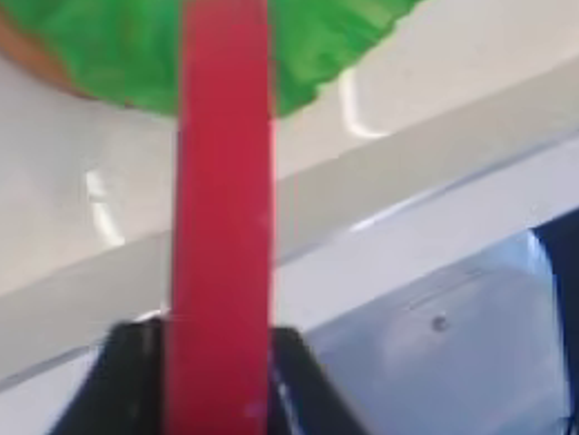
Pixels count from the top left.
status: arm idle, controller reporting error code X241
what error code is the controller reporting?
X241

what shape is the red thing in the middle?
a long, straight strip

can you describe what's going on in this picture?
a long red strip runs up the middle of the view, with dark parts on either side of it at the bottom. behind it is a pale, shiny surface with a green, ruffled-edged thing and a bit of brown at the top. past the edge of that surface, there's a greyish blue area at the lower right.

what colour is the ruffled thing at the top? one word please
green

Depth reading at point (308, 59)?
Somewhere near 24.6cm.

